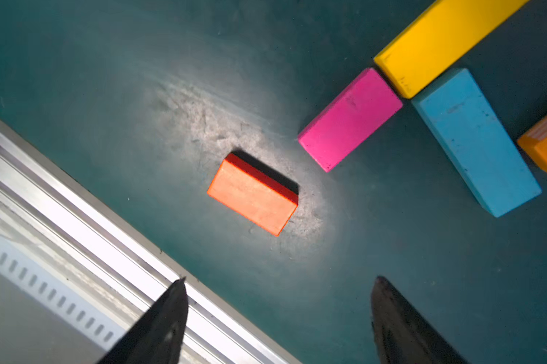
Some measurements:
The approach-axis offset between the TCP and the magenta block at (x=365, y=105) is 0.086 metres.
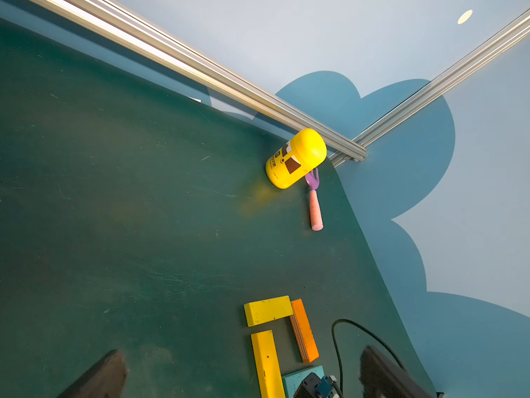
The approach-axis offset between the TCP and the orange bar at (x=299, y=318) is 0.200 metres.
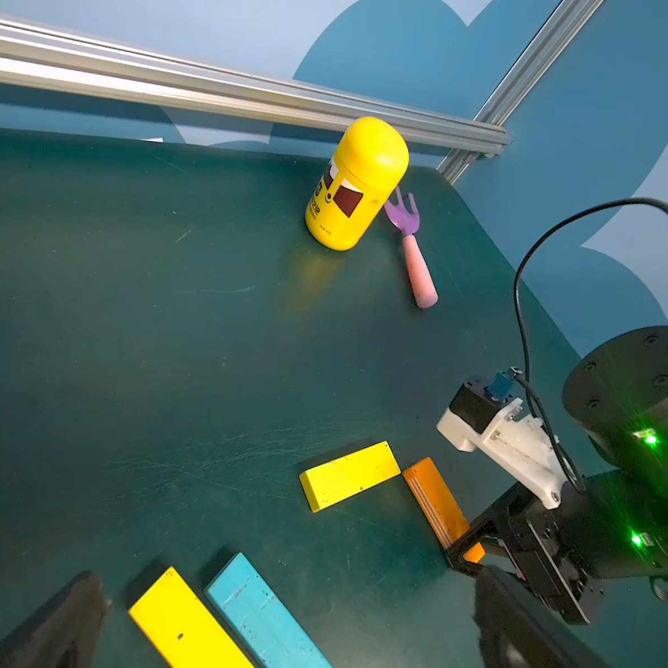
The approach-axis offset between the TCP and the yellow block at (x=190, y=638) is 0.056 metres.
